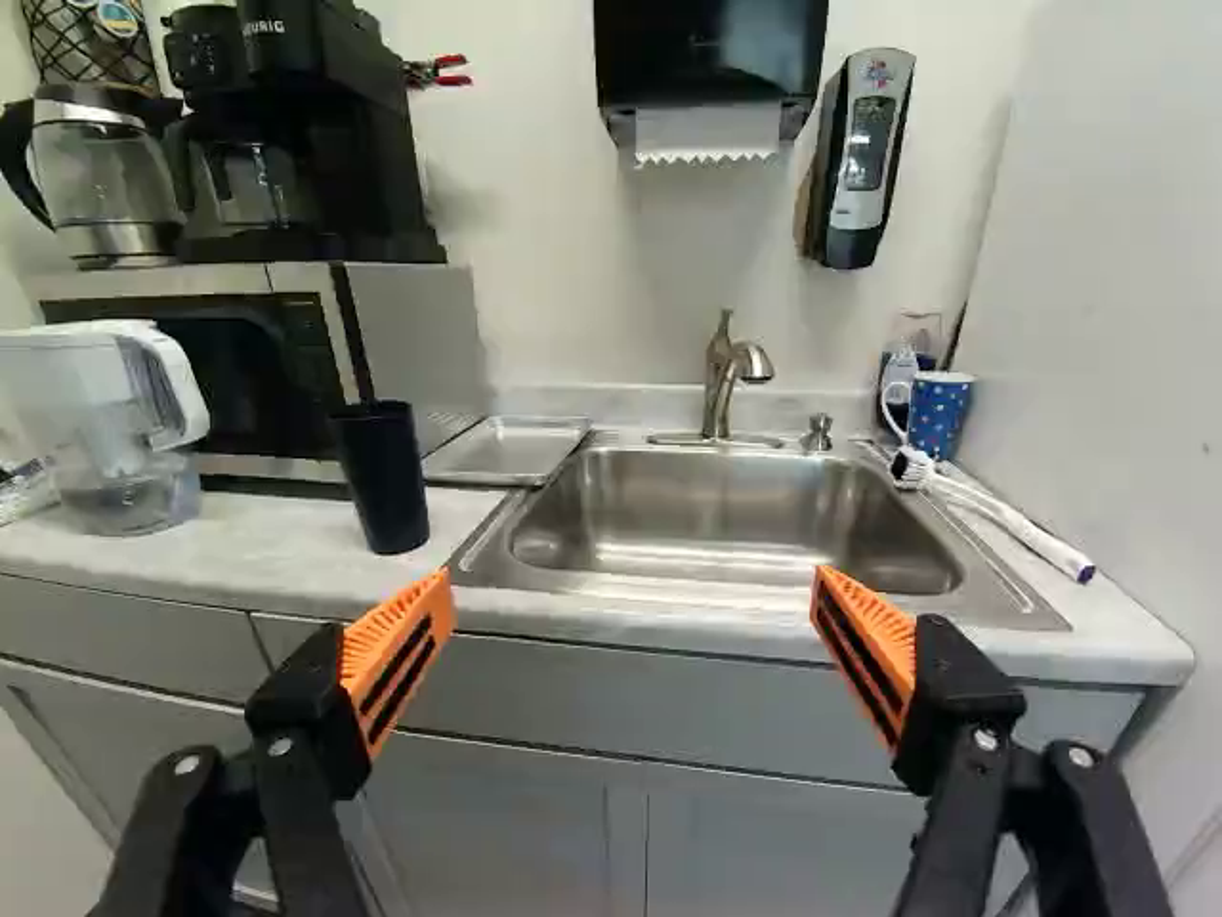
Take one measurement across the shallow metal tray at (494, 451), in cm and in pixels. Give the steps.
True span ~ 21.7 cm
Edge pixels: (436, 451), (571, 451)
Span in the image = 571 - 436 = 135 px
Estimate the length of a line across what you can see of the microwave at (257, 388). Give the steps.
True span ~ 28.0 cm
Edge pixels: (257, 264), (257, 478)
Span in the image = 478 - 264 = 214 px
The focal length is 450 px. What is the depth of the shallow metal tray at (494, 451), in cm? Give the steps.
Distance = focal length * true span / span in the image = 450 * 21.7 / 135 = 72.3 cm
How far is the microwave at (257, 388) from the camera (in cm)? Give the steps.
Distance = focal length * true span / span in the image = 450 * 28.0 / 214 = 58.9 cm
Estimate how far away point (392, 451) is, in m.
0.456
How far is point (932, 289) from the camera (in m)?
0.749
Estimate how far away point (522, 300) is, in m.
0.870
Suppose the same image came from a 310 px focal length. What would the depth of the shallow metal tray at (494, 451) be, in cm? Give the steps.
Distance = focal length * true span / span in the image = 310 * 21.7 / 135 = 49.8 cm
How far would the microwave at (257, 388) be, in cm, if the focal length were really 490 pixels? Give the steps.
Distance = focal length * true span / span in the image = 490 * 28.0 / 214 = 64.1 cm
